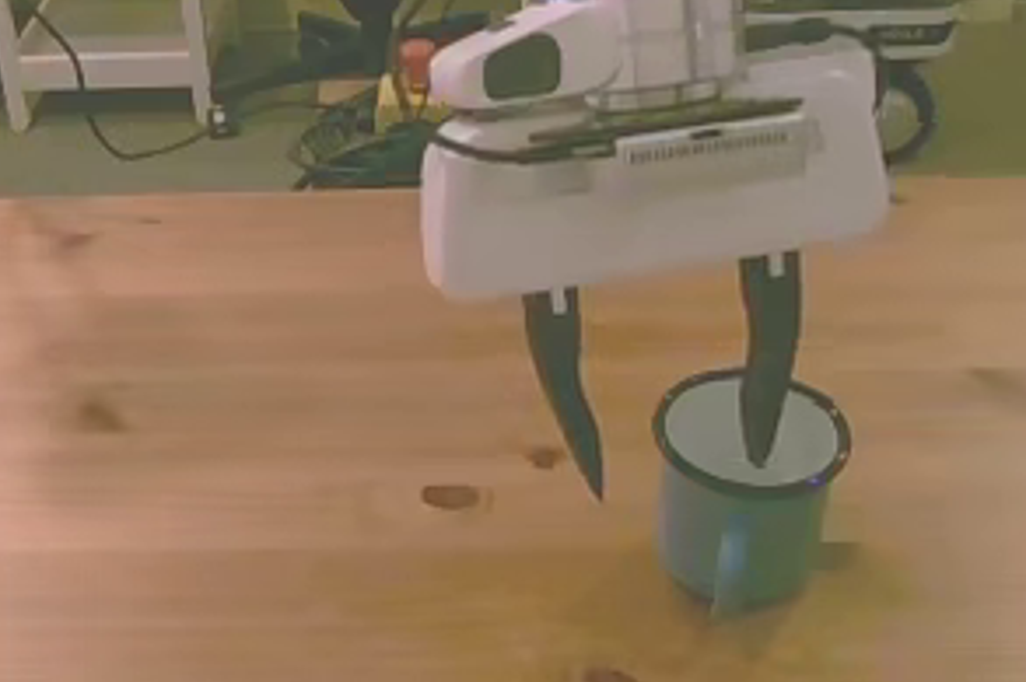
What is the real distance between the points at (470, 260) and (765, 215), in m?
0.128
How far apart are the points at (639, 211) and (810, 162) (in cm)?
7.7
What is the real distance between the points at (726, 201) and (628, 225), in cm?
4.4
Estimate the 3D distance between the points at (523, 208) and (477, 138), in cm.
3.8
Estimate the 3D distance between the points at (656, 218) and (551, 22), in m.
0.096
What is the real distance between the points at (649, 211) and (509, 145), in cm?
6.8
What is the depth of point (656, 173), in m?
0.574
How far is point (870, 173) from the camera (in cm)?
58.7
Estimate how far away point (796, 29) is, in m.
0.585
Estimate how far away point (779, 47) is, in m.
0.585
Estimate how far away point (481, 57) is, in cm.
54.4
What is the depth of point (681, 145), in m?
0.575
